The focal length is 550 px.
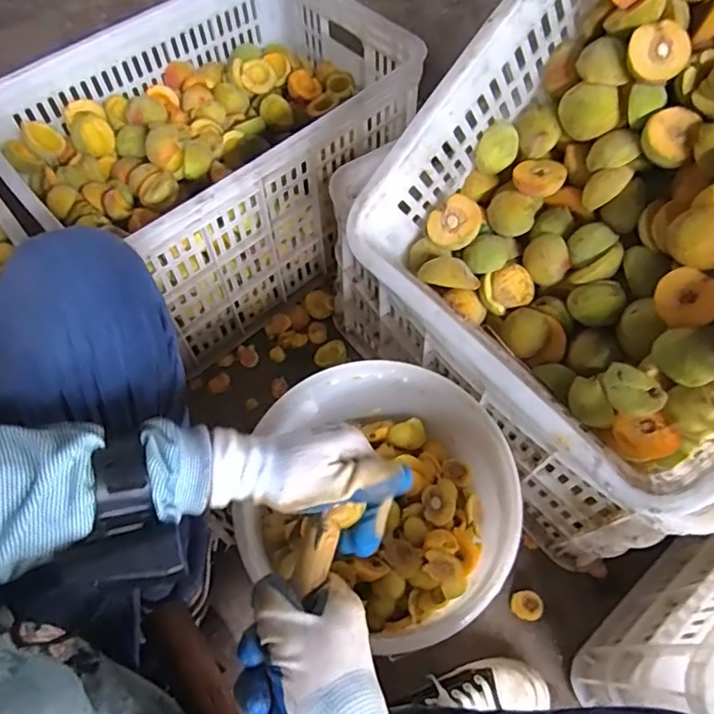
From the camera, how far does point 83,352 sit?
0.41 meters

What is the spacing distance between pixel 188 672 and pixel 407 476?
0.833 ft

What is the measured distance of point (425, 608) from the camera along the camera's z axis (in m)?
0.54

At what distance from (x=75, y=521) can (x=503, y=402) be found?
1.201 feet

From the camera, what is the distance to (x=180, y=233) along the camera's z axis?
621mm

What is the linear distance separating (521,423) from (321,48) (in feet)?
2.37

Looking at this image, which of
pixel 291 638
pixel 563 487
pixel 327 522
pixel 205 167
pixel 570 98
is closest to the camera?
pixel 291 638

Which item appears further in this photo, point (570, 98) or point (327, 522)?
point (570, 98)

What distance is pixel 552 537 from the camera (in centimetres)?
71.2

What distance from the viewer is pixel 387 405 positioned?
652 millimetres

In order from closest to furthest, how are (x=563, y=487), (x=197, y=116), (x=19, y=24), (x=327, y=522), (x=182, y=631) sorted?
(x=327, y=522), (x=182, y=631), (x=563, y=487), (x=197, y=116), (x=19, y=24)

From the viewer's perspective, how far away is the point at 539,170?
0.55 m

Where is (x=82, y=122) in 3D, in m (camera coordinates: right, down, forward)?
(-0.383, -0.328, 0.769)

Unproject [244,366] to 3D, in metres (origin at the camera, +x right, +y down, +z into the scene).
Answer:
(-0.171, 0.014, 0.841)

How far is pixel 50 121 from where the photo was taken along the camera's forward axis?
77.7 centimetres

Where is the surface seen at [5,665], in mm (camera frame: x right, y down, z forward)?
(-161, 142, 253)

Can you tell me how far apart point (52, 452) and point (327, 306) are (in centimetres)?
58.2

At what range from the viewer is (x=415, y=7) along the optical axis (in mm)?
1408

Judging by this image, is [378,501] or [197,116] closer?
[378,501]

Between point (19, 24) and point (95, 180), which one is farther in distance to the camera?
point (19, 24)

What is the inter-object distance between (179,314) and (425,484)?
388 mm

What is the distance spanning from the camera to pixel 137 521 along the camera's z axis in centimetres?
35.0

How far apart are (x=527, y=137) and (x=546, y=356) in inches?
8.70
